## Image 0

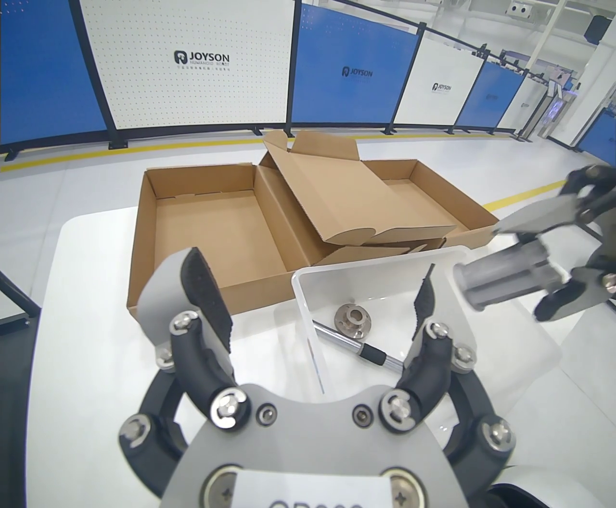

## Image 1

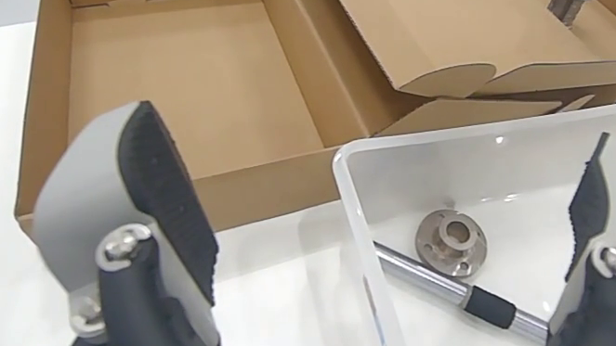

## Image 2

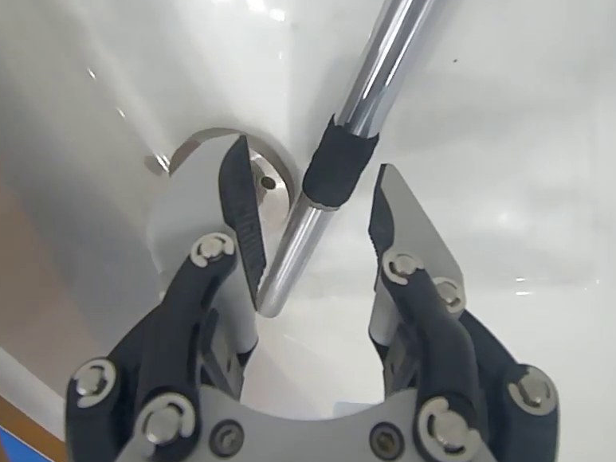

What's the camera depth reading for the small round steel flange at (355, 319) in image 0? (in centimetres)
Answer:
34.4cm
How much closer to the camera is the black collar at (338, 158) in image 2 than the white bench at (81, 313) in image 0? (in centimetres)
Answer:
18.7cm
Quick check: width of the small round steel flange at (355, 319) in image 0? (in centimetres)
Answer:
5.6cm
